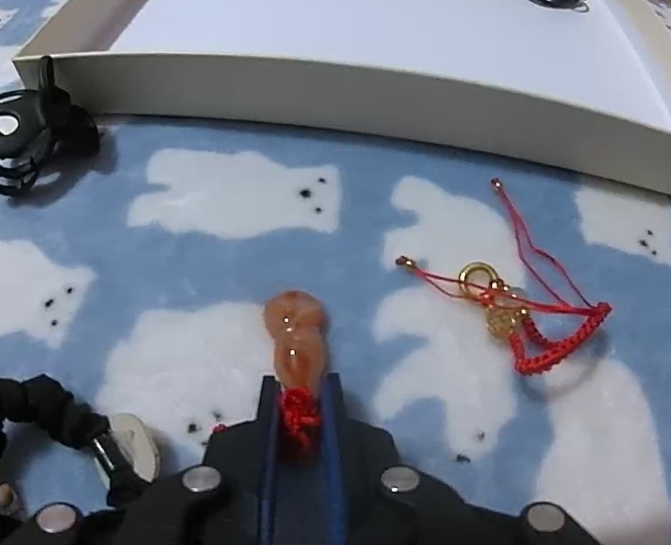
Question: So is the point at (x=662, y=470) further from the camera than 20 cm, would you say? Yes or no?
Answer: No

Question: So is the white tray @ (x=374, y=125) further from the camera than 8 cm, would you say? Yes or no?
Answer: Yes

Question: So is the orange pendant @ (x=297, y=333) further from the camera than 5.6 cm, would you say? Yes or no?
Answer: Yes

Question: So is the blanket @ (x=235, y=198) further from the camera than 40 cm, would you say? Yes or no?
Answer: No

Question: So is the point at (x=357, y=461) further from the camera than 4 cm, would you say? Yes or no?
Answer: Yes

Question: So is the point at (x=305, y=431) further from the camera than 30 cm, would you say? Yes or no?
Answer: No

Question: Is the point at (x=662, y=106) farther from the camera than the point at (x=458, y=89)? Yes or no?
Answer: Yes

